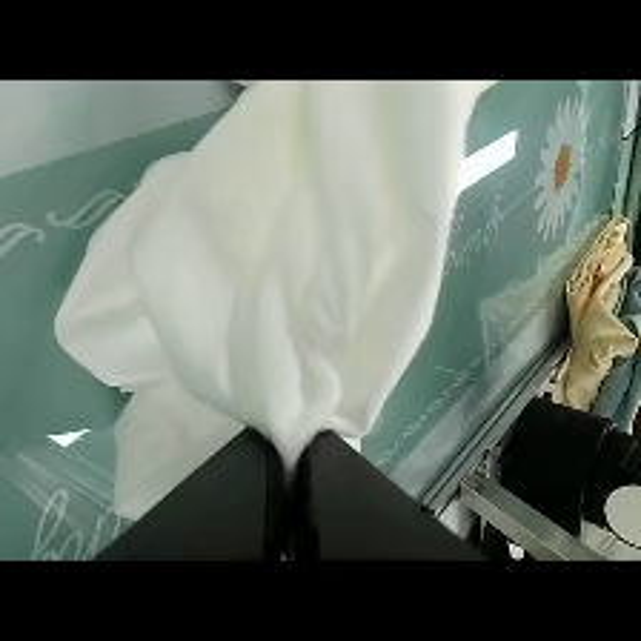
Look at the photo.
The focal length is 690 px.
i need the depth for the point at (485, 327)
around 53.7 cm
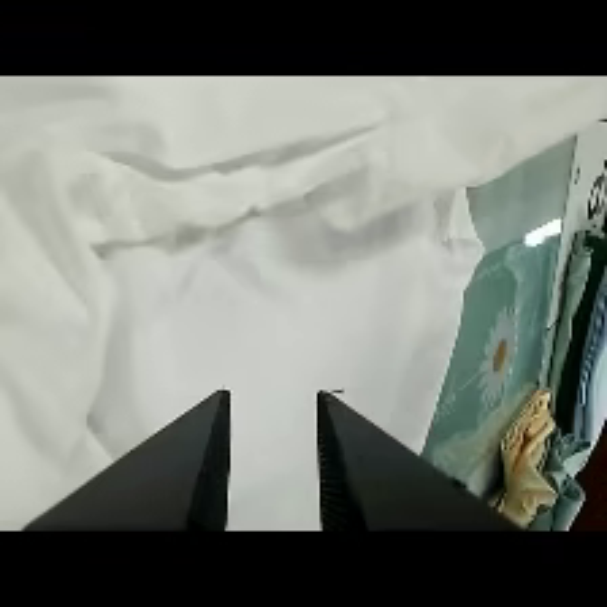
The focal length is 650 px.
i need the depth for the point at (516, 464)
around 81.3 cm
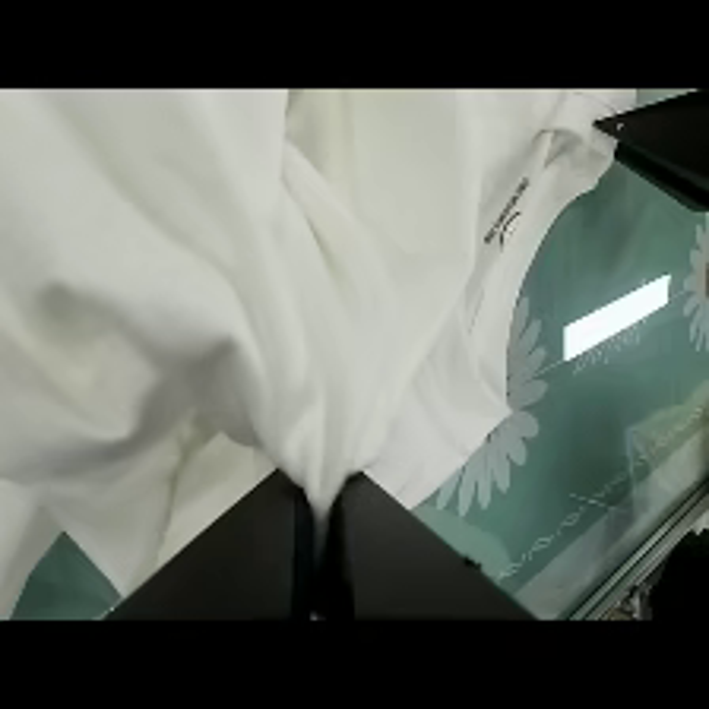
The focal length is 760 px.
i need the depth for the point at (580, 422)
around 47.4 cm
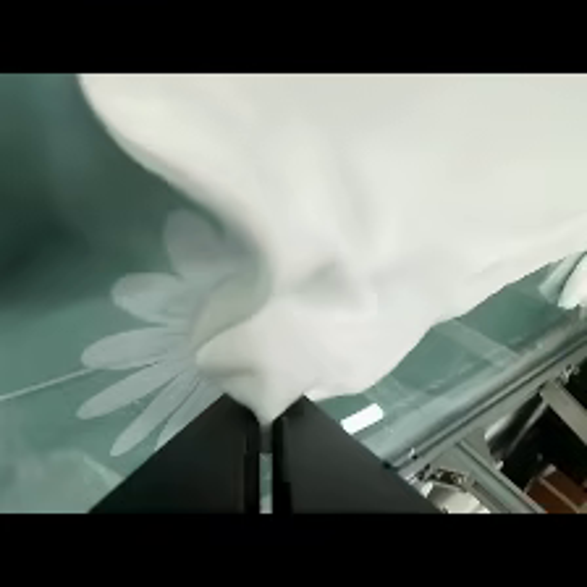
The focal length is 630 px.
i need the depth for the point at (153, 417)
around 21.0 cm
